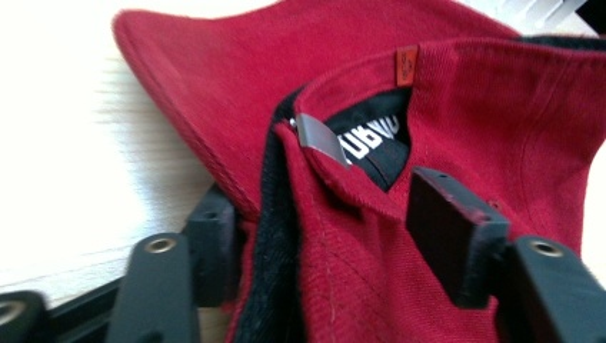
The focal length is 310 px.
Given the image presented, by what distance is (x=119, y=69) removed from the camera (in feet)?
0.58

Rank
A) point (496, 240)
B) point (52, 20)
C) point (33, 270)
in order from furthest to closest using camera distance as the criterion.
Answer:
point (52, 20)
point (33, 270)
point (496, 240)

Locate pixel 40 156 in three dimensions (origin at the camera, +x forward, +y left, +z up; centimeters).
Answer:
(12.6, 10.8, 0.6)

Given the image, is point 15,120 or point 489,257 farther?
point 15,120

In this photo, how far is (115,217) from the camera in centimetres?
13.3

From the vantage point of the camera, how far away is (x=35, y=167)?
4.84 inches

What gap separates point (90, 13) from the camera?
185 mm

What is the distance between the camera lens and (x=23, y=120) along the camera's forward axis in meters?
0.13

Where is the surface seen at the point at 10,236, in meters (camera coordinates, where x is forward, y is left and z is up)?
(0.107, 0.102, -0.023)

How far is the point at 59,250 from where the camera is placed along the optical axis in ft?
0.37

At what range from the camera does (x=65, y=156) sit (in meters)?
0.13

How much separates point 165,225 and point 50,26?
0.12 metres

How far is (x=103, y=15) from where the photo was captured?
0.19 metres

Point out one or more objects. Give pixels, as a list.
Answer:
- cap (429, 86)

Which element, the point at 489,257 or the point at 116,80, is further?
the point at 116,80

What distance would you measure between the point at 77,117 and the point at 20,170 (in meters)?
0.04

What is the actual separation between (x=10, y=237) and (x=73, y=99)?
0.237 ft

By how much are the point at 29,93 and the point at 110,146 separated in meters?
0.04
